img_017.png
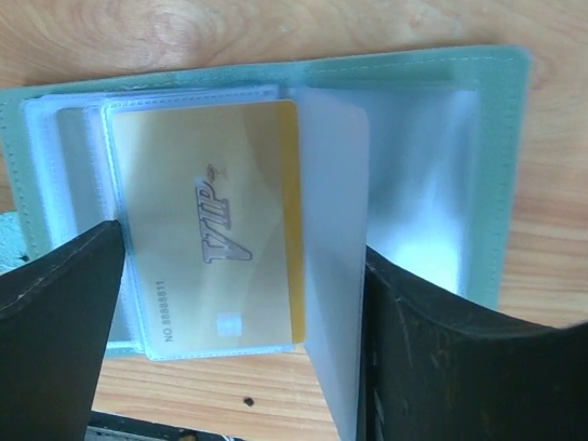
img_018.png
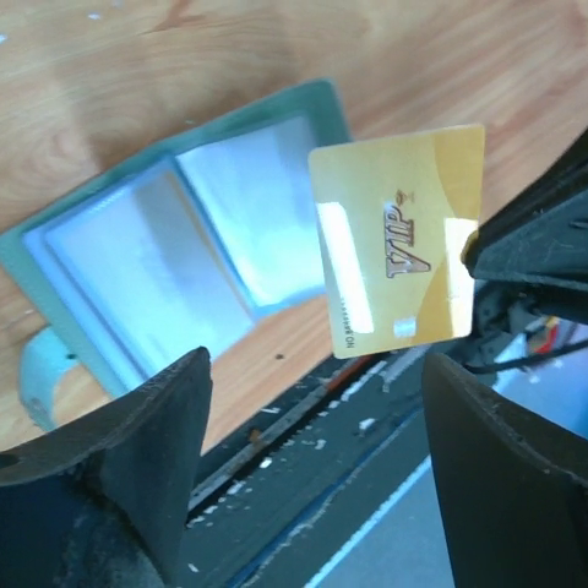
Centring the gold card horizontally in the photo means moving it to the left.
